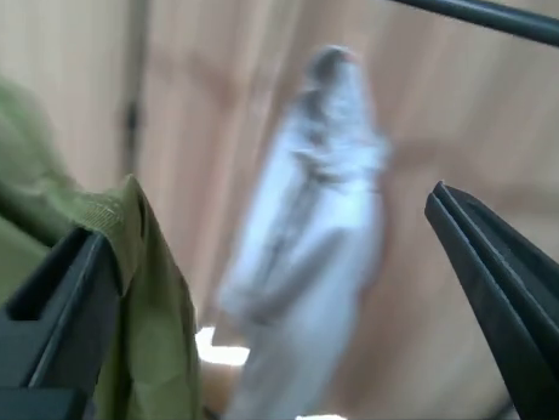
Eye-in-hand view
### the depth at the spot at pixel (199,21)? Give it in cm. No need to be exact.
Approximately 79 centimetres.

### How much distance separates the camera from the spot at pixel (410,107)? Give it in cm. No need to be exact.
Approximately 73 centimetres.

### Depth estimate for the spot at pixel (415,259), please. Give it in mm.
Approximately 868 millimetres.

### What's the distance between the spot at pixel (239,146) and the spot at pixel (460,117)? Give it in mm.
Approximately 454 millimetres.

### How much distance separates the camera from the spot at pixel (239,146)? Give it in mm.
Approximately 906 millimetres.

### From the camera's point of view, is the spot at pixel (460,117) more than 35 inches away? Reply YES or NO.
NO.

